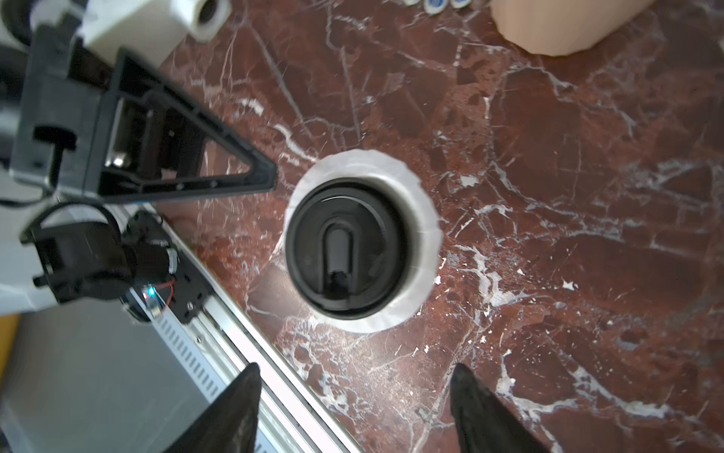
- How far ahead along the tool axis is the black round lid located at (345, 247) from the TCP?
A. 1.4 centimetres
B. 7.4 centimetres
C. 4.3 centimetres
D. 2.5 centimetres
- B
